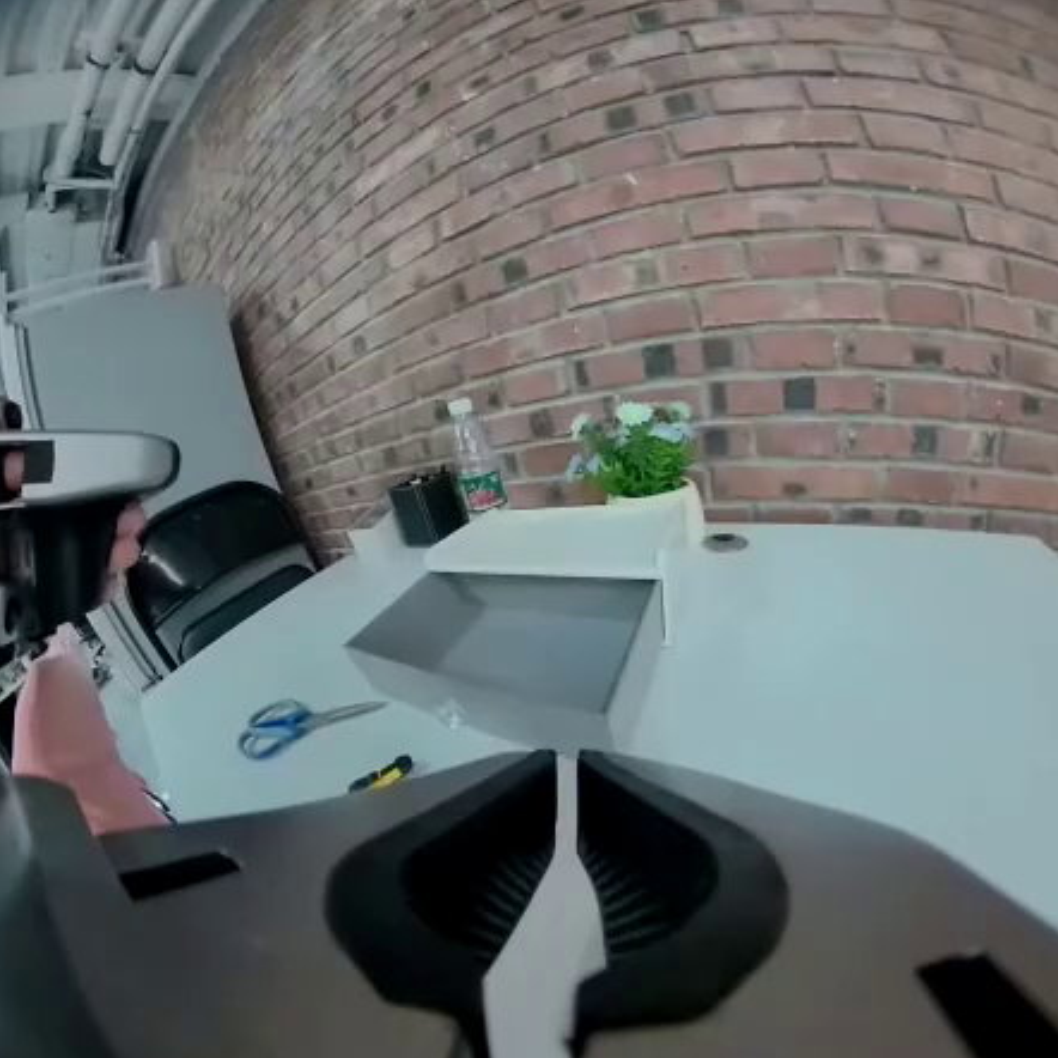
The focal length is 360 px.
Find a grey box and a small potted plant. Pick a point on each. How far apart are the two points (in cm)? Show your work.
Grey box: pixel (534, 661), depth: about 29.3 cm
Small potted plant: pixel (637, 455), depth: about 39.0 cm
Difference in the image plane: about 23.0 cm
Depth difference = 39.0 - 29.3 = 9.7 cm
Distance = sqrt(difference in the image plane^2 + depth difference^2) = sqrt(23.0^2 + 9.7^2) = 25.0 cm
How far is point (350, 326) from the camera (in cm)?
56.5
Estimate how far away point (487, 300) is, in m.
0.46
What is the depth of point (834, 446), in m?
0.39
